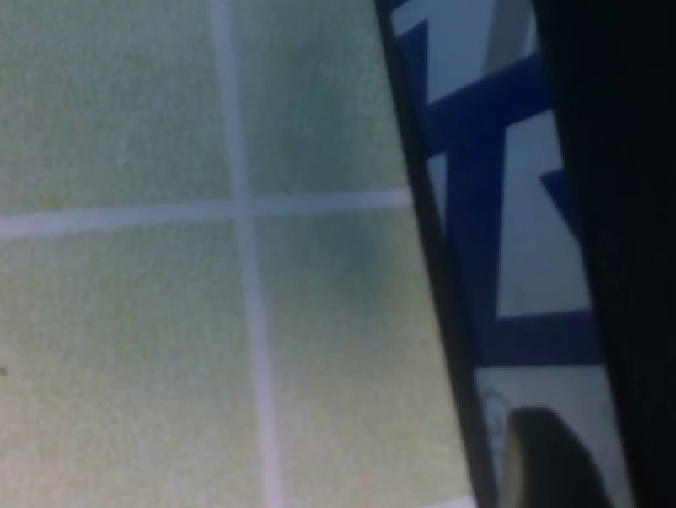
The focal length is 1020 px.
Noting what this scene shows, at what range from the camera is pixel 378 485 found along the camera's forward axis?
0.481ft

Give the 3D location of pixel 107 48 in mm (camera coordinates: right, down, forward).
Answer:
(-31, -28, 140)

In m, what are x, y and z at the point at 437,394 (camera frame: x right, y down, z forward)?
(0.015, 0.021, 0.153)

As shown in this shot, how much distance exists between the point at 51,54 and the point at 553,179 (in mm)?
67

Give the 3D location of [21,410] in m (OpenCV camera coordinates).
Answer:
(-0.040, 0.020, 0.127)

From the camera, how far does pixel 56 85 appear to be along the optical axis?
0.445 ft

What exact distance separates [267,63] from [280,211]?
0.022 metres

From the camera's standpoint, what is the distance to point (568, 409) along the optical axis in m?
0.133

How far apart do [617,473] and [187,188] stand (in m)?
0.067

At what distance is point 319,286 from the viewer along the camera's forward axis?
0.484ft

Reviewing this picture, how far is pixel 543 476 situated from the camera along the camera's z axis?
9.7 centimetres

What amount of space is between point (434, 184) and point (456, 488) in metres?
0.046

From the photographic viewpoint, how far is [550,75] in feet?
0.424

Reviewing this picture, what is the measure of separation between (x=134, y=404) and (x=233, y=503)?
0.019 metres

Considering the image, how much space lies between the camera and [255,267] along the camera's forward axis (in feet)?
0.472

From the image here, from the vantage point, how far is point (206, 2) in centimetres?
14.7

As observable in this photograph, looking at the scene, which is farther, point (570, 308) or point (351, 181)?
point (351, 181)

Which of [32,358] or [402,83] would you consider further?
[402,83]

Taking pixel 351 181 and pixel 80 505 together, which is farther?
pixel 351 181

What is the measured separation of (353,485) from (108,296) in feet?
0.144

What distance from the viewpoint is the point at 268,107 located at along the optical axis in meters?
0.149
